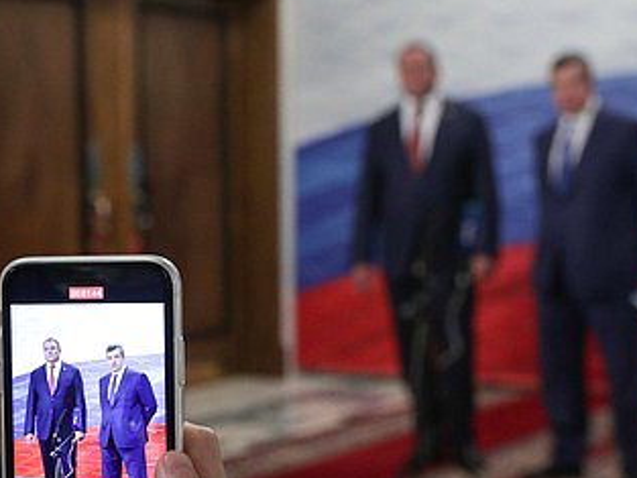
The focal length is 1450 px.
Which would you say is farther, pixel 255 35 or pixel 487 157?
pixel 255 35

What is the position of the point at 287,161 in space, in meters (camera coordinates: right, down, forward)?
(-0.17, -0.43, 8.14)

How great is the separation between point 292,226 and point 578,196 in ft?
10.0

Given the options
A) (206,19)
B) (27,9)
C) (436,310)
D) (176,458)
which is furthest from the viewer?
(206,19)

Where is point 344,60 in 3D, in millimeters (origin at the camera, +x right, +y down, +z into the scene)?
(145, -980, 8010)

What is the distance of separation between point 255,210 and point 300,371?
0.94m

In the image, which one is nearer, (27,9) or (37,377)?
(37,377)

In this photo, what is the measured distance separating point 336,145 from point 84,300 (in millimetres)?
7197

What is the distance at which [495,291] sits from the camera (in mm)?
7647

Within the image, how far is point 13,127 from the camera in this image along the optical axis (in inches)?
252

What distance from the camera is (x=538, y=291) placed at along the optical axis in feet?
18.3

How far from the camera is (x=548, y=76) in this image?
7.53 m

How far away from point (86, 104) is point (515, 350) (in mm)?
2535

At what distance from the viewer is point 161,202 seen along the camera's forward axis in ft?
24.5

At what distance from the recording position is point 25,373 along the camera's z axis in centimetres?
79

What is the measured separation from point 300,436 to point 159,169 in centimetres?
183

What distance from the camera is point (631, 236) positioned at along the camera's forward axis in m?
5.34

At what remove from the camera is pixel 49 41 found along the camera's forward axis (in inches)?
266

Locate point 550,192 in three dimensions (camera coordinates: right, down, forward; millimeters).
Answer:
(880, -177, 5520)

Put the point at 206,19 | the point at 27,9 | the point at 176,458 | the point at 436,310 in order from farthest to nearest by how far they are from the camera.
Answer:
the point at 206,19 > the point at 27,9 > the point at 436,310 > the point at 176,458

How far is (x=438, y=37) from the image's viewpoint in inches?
309

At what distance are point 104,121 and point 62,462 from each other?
6374 mm

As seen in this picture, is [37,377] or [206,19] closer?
[37,377]
